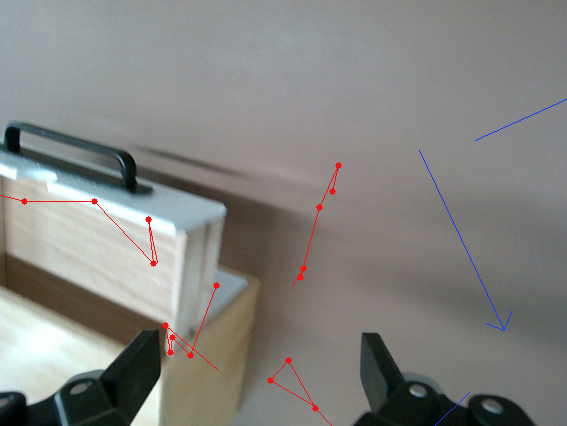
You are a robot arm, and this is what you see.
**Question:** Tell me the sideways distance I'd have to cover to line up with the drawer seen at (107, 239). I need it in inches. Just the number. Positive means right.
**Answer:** -7.2

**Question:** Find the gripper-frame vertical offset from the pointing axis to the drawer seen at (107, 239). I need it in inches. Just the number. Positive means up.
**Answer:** 0.3

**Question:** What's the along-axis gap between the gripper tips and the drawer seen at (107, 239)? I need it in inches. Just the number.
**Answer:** 8.3

